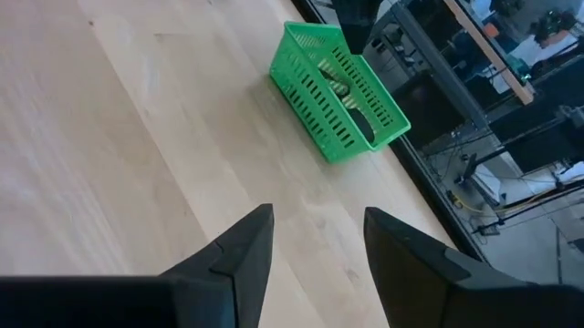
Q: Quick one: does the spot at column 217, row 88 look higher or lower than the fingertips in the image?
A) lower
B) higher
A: B
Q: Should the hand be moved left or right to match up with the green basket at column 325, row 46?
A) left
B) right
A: B
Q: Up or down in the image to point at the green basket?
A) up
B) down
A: A
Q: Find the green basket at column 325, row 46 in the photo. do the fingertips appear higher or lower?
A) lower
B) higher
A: A
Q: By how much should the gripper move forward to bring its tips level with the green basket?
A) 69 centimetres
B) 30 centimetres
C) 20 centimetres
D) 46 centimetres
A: B
